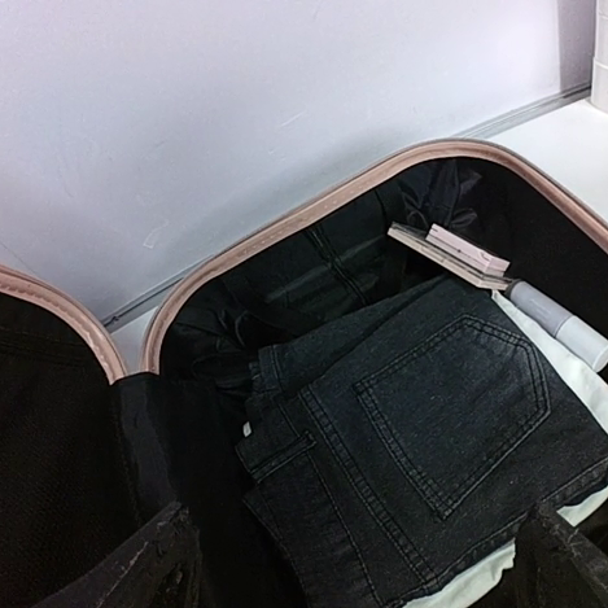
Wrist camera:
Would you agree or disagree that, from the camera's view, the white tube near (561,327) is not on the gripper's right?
disagree

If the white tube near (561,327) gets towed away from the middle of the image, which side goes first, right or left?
right

